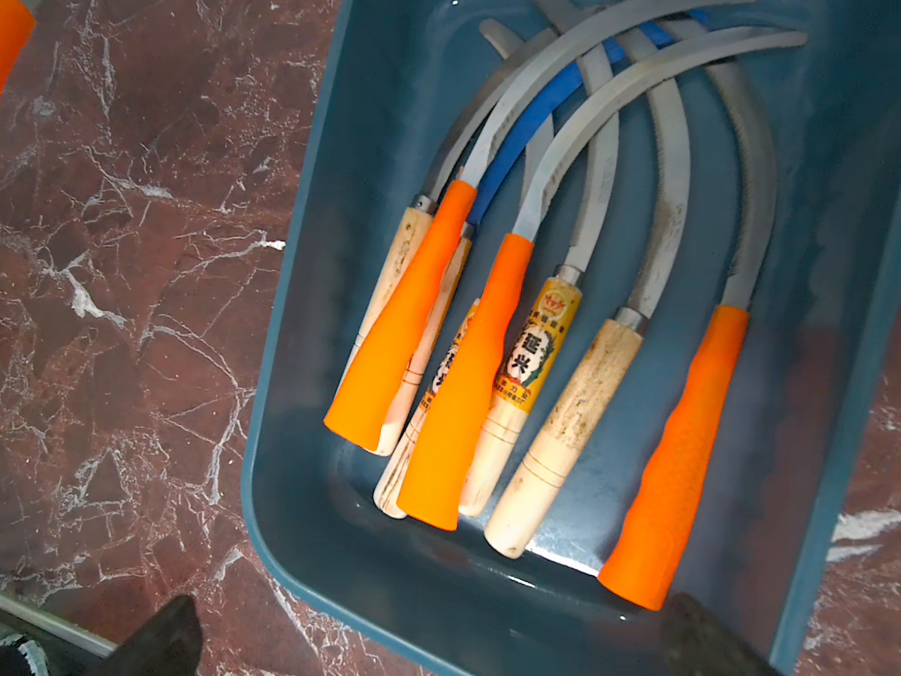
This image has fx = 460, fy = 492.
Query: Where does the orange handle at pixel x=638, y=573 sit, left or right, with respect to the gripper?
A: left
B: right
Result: B
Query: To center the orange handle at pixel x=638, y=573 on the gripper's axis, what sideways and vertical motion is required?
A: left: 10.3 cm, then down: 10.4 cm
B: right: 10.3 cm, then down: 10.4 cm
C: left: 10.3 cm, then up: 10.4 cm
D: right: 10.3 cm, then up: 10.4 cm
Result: B
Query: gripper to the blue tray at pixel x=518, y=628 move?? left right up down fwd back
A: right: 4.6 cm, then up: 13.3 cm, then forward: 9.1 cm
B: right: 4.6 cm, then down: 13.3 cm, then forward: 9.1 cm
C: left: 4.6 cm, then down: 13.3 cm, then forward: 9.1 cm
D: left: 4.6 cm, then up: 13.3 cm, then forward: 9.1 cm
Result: B
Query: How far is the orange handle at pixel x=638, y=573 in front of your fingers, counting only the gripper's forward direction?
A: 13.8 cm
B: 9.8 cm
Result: B
